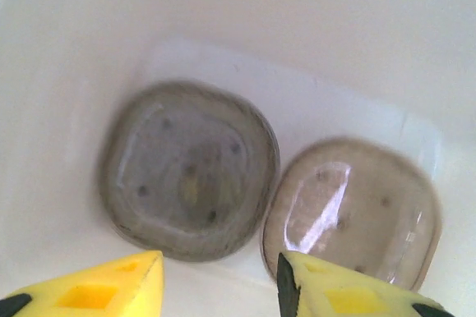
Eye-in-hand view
in this photo, which way does the clearer plate located at (353, 206) have to slide to end up at the grey plate located at (189, 169): right or left? -> Left
To get to the grey plate located at (189, 169) in this view, which way must the plastic bin located at (295, 49) slide, left or right? -> Left
To drag the clearer plate located at (353, 206) across to the plastic bin located at (295, 49), does it go up or down in the image? -> Up
